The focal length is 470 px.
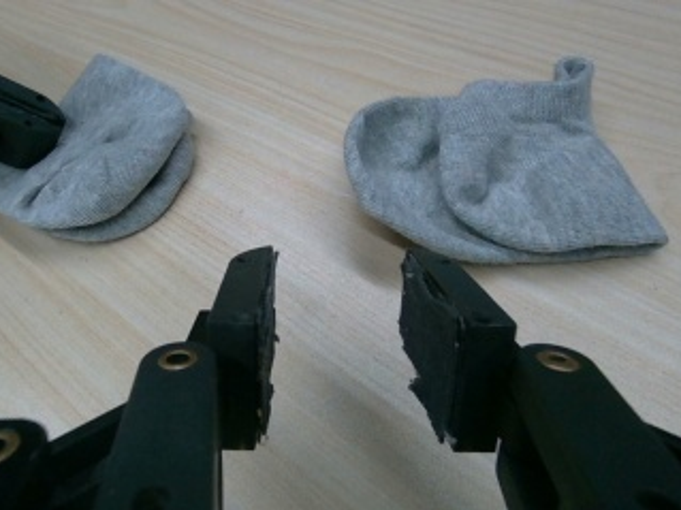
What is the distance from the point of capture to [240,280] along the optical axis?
83mm

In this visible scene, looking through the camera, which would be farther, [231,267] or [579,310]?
[579,310]

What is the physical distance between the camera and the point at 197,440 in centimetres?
5.2

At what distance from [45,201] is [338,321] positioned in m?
0.113

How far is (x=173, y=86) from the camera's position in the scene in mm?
213

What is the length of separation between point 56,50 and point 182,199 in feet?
0.463

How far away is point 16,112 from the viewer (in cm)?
16.5

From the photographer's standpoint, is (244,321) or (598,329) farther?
(598,329)

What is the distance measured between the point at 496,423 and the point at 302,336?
0.249 feet

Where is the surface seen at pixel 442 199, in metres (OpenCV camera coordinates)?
(0.034, -0.019, 0.162)

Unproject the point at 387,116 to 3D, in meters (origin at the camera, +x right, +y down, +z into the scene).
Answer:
(0.016, -0.050, 0.168)

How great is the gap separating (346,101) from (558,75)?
8.1 cm

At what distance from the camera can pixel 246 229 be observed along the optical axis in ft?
0.543

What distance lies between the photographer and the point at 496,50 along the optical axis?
0.218 m

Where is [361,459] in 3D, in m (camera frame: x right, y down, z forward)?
(0.005, 0.054, 0.123)

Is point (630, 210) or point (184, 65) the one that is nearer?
point (630, 210)

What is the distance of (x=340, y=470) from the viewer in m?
0.122

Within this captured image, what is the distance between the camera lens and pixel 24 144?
0.166 meters

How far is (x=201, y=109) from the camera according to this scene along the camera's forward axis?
0.664 ft

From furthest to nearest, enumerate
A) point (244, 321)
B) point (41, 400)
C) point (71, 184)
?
point (71, 184)
point (41, 400)
point (244, 321)

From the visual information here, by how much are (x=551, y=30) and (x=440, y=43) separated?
5.1 centimetres

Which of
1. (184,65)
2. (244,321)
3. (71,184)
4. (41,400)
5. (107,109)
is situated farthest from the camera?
(184,65)

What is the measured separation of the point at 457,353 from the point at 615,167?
0.401 feet
